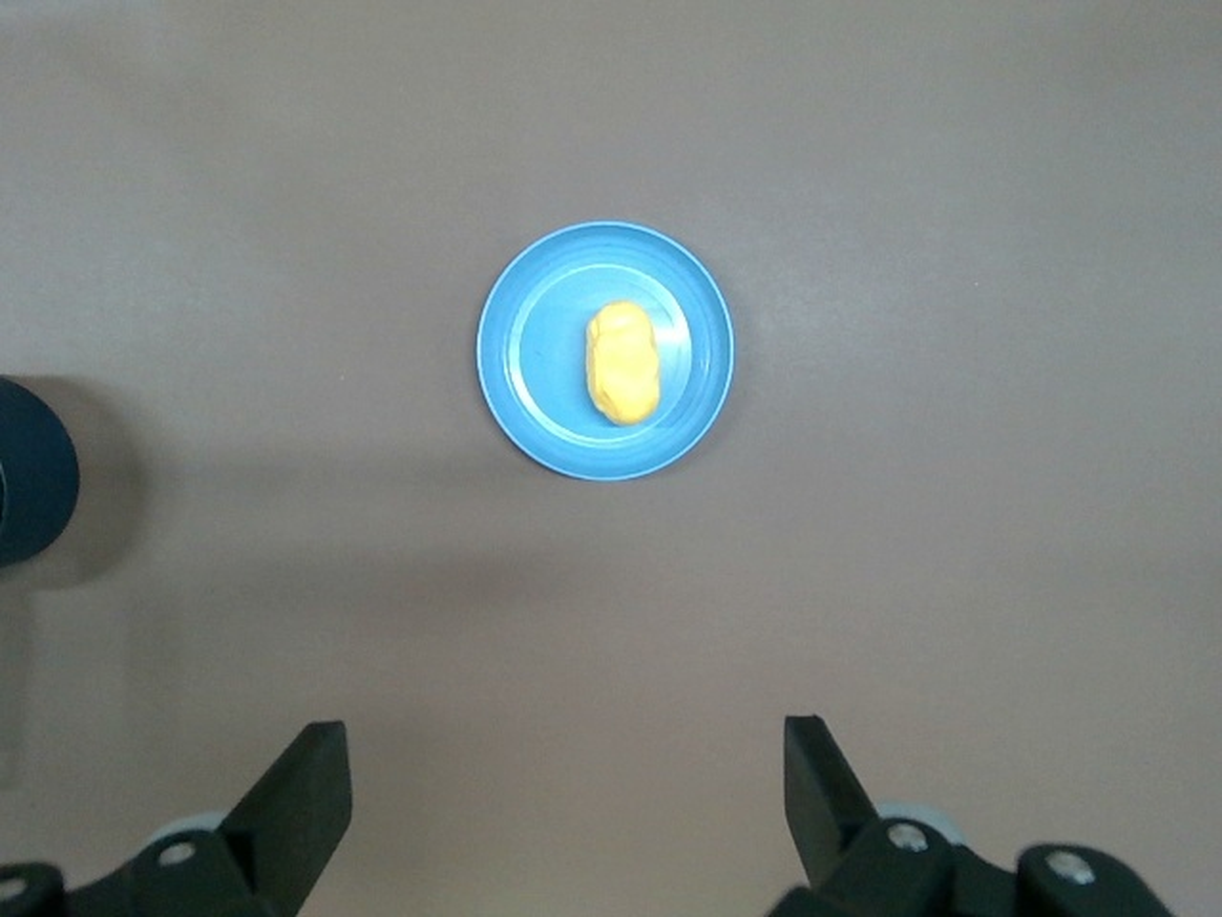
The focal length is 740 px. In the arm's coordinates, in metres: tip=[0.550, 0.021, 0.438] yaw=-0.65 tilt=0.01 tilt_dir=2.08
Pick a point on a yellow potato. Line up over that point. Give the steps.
Yellow potato: pixel (621, 348)
Spot straight below the gripper: (603, 478)
Error right in the image ~ 0.015 m
Error up in the image ~ 0.099 m
Image right, in the arm's axes = (cos(yaw), sin(yaw)) = (cos(-0.65), sin(-0.65)) = (0.796, -0.605)
Image up, in the arm's axes = (-sin(yaw), cos(yaw)) = (0.605, 0.796)
Move = error right * image right + error up * image up = 0.015 * (0.796, -0.605) + 0.099 * (0.605, 0.796) = (0.072, 0.070) m
New position = tip + move = (0.550, 0.021) + (0.072, 0.070) = (0.622, 0.091) m
Length of the move = sqrt(0.072**2 + 0.070**2) = 0.100 m
Already lined up (within 0.02 m)? 0.100 >= 0.02, so no
